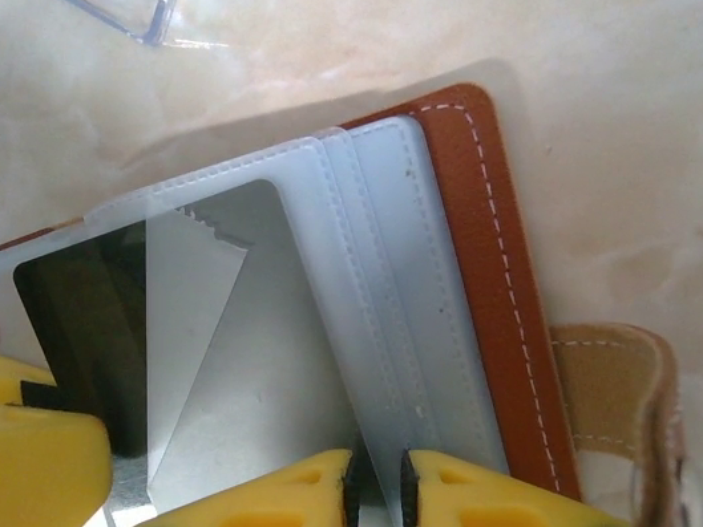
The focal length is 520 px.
Prompt: Which has the larger distance to the camera, the spot at (23, 28) or the spot at (667, 304)?
Response: That's the spot at (23, 28).

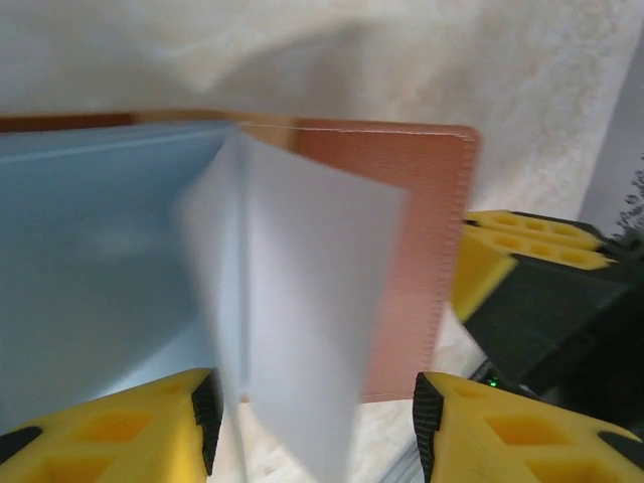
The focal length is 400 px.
Prompt: Which has the larger distance to the camera, the spot at (30, 357) or the spot at (428, 272)?
Response: That's the spot at (428, 272).

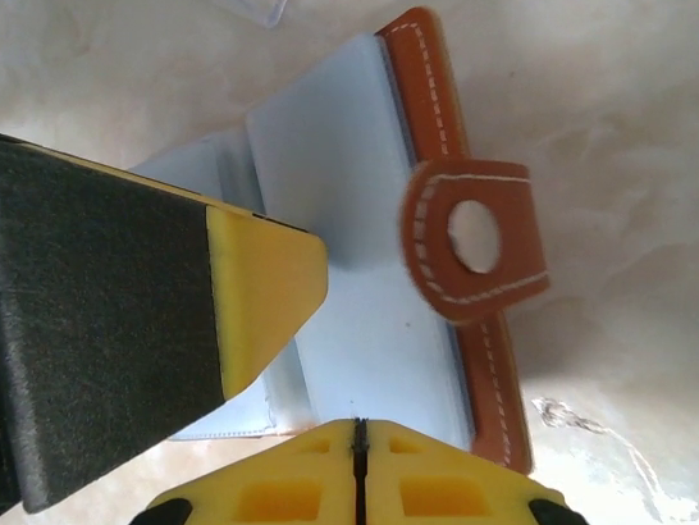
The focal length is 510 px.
Prompt: Which has the larger distance to the camera, the spot at (571, 491) or the spot at (17, 136)?
Response: That's the spot at (17, 136).

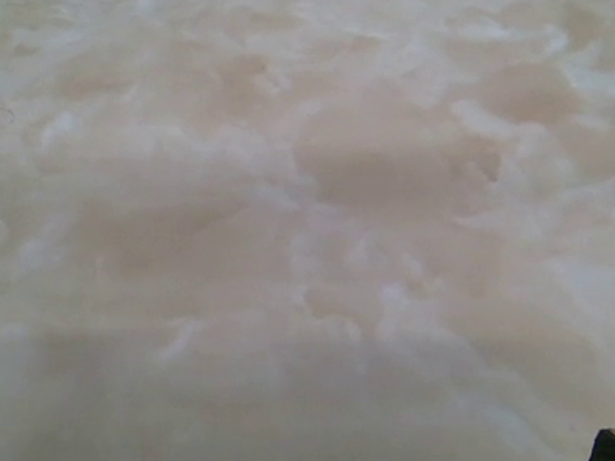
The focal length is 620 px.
Prompt: Which has the larger distance to the camera, the spot at (63, 178) or the spot at (227, 361)?
Response: That's the spot at (63, 178).

